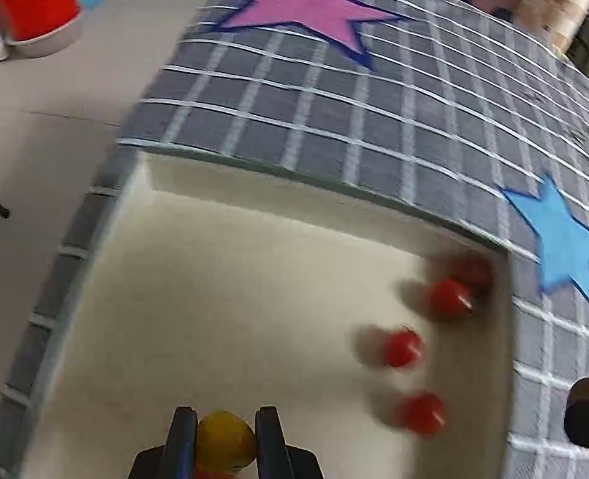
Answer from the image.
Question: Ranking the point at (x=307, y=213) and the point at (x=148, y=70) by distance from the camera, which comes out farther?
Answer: The point at (x=148, y=70)

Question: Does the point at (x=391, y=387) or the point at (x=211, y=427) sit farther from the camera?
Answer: The point at (x=391, y=387)

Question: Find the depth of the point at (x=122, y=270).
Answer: 18.2 cm

